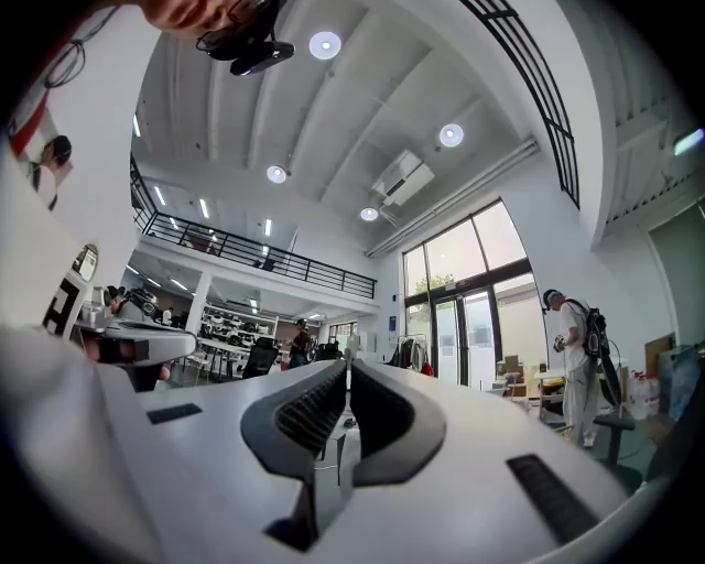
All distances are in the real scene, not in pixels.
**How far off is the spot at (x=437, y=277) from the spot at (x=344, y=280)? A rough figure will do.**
3.1 m

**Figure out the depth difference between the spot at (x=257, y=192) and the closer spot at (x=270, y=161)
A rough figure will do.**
0.7 m

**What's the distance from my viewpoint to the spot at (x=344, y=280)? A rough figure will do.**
6.0 m

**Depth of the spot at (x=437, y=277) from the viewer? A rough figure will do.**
4.5 m

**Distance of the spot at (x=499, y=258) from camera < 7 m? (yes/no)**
yes

